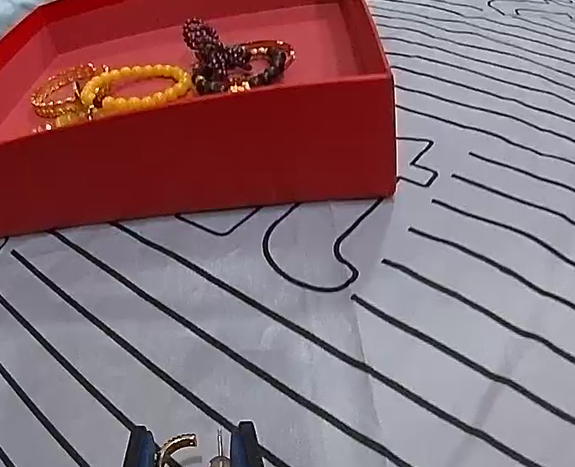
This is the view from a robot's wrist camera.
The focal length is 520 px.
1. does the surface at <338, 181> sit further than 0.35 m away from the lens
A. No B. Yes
A
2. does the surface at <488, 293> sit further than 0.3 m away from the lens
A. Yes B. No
B
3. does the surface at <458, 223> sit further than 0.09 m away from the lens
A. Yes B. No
A
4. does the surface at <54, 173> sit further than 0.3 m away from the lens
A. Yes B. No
B
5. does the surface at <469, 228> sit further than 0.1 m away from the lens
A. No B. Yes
B
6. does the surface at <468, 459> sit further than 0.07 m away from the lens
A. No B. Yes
B
